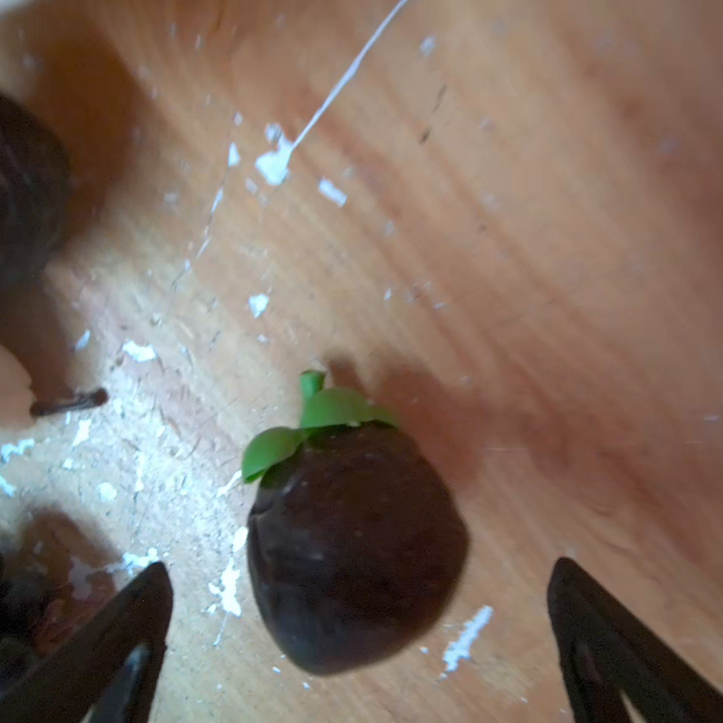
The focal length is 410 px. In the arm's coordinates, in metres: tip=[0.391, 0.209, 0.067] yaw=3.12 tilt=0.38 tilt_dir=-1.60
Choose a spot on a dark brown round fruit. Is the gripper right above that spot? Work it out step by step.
Dark brown round fruit: at (355, 602)
Going straight down, the gripper lands at: (363, 583)
Offset right in the picture ~ -0.002 m
Offset up in the picture ~ 0.002 m
Picture right, in the arm's axes = (cos(yaw), sin(yaw)) = (cos(3.12), sin(3.12)) = (-1.000, 0.022)
Picture up, in the arm's axes = (-sin(yaw), cos(yaw)) = (-0.022, -1.000)
Move = offset right * picture right + offset up * picture up = -0.002 * (-1.000, 0.022) + 0.002 * (-0.022, -1.000) = (0.002, -0.002) m
Goal = tip + move = (0.391, 0.209) + (0.002, -0.002) = (0.393, 0.207) m
Length of the move = sqrt(0.002**2 + (-0.002)**2) = 0.003 m
Lined up (within 0.02 m)? 0.003 < 0.02, so yes
